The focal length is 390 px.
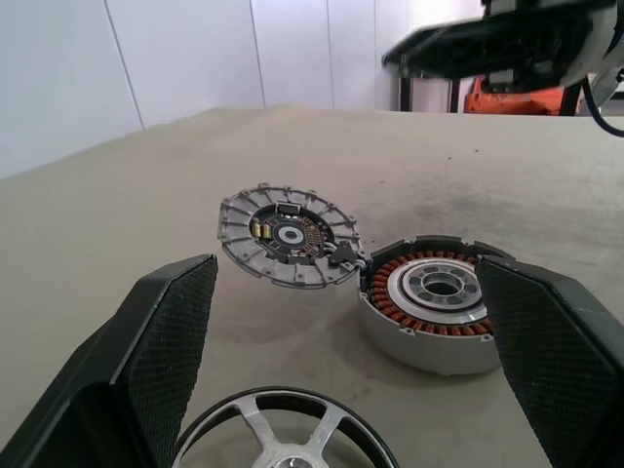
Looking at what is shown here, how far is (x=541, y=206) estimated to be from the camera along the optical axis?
319mm

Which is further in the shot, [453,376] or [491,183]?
[491,183]

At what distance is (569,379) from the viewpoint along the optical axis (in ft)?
0.219

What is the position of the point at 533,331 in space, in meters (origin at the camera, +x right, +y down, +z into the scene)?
(0.044, 0.019, 0.077)

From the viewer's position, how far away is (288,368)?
196mm

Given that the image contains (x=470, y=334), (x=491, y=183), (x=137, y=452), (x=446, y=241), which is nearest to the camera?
(x=137, y=452)

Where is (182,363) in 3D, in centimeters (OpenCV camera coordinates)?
(-2.6, 2.6, 7.8)

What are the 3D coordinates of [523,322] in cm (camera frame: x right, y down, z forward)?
(4.4, 1.8, 8.1)

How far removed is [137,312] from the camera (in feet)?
0.226

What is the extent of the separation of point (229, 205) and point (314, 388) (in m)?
0.114

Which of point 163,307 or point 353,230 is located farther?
point 353,230

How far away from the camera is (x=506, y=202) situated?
1.085ft

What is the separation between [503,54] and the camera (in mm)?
204

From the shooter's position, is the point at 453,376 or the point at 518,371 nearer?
the point at 518,371

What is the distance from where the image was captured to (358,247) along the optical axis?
0.762 ft

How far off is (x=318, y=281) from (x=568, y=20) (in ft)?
0.611

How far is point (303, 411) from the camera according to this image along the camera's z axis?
0.542ft

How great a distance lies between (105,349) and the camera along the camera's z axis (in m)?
0.062

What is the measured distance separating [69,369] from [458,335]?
0.514ft

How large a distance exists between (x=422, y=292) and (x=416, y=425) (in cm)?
6.7

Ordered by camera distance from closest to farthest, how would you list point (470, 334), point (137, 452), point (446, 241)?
point (137, 452) < point (470, 334) < point (446, 241)

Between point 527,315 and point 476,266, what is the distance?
0.086 feet

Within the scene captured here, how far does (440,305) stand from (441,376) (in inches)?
1.33
